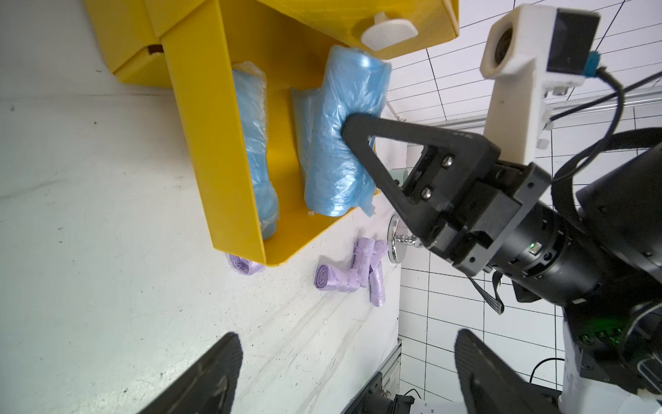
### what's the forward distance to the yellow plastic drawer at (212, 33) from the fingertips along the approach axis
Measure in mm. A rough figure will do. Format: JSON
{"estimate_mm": 74}

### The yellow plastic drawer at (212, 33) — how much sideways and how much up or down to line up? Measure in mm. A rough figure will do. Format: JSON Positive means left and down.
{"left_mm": 63, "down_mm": -108}

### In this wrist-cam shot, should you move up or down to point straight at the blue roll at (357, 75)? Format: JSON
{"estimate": "up"}

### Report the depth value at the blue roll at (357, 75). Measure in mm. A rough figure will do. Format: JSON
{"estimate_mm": 137}

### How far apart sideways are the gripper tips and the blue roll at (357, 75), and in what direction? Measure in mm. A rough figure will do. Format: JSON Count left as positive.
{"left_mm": -9}

